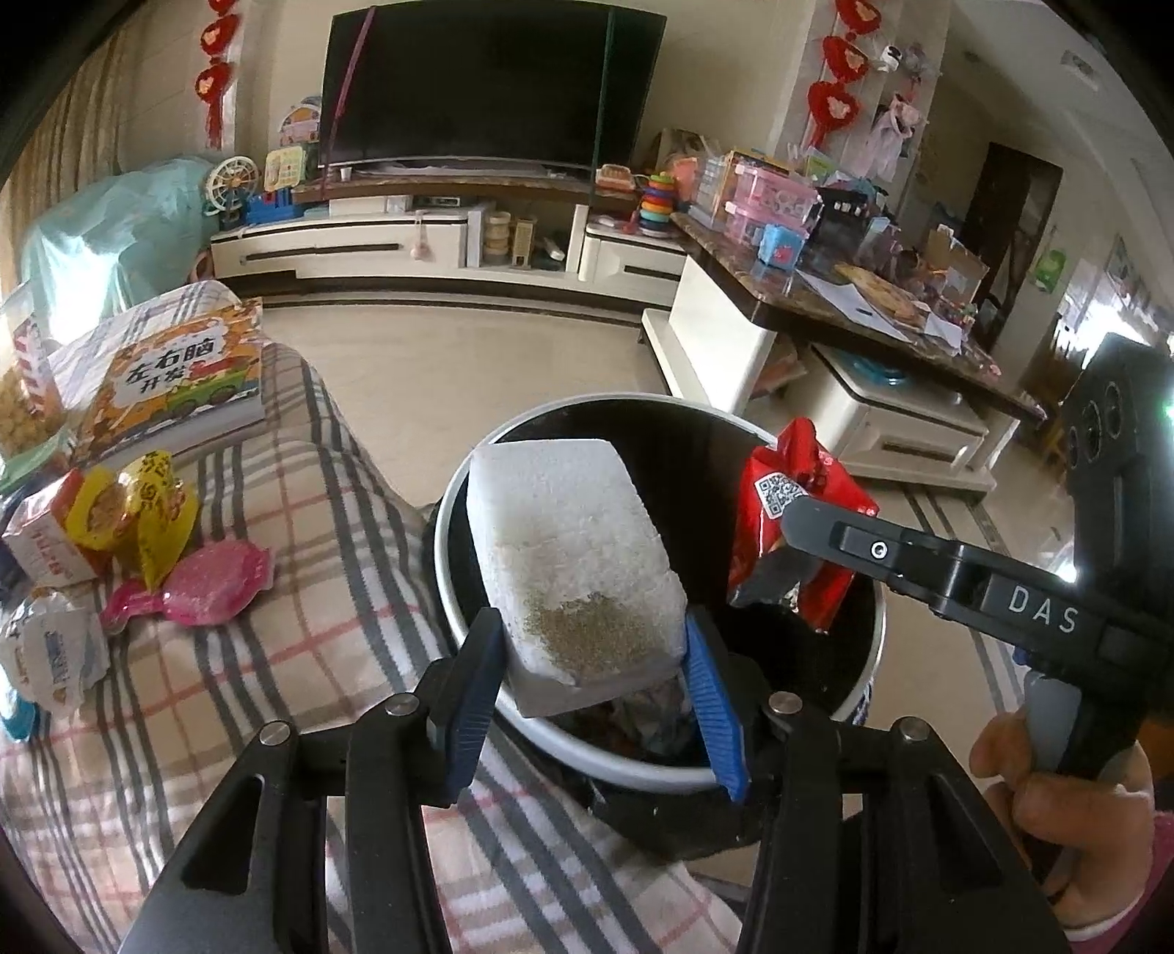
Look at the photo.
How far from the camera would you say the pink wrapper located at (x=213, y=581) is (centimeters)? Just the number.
13.1

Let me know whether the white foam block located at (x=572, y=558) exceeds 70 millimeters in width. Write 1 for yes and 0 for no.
0

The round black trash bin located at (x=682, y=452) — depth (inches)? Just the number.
10.4

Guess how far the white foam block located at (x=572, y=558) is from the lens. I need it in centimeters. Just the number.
11.4

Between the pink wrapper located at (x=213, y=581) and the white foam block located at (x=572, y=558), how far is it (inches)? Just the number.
5.8

